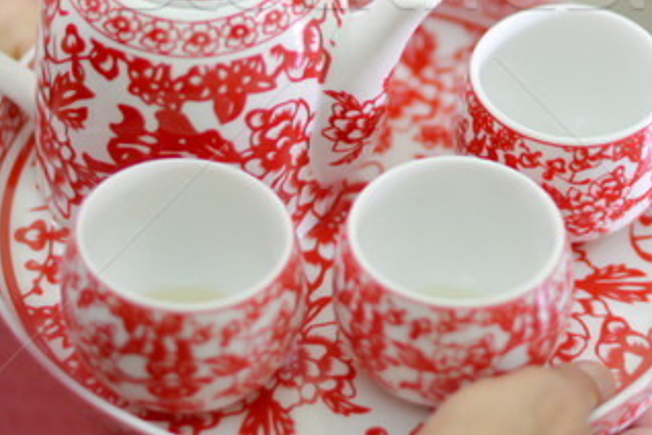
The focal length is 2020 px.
Query: Please tell me the depth of the teacup @ <183, 286> as seen from the camera. Report lengths in meters. Digits only.
Result: 0.598
Query: Between the teacup @ <183, 286> and pixel <456, 325>, what's the distance in meters? Digits only.
Result: 0.092
Query: Estimate the real-world distance between pixel <290, 64> and pixel <101, 150>. Report lengths in meters. Digits only.
Result: 0.063
